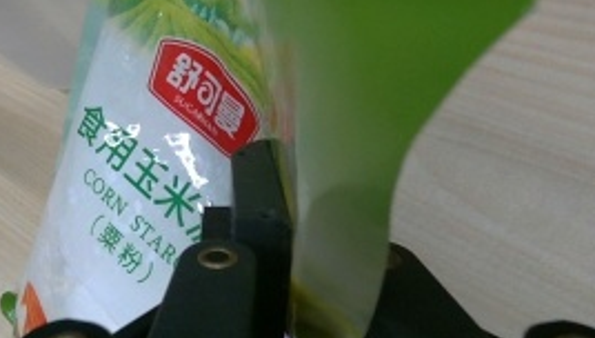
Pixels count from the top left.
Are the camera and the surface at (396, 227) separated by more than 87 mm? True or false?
True.
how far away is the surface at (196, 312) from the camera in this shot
About 62 mm.
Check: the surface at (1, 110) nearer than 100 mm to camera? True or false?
False.
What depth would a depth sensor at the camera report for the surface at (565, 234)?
About 192 mm.
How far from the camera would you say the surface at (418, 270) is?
About 78 mm.
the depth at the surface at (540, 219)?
About 195 mm.
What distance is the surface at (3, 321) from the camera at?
About 205 mm.
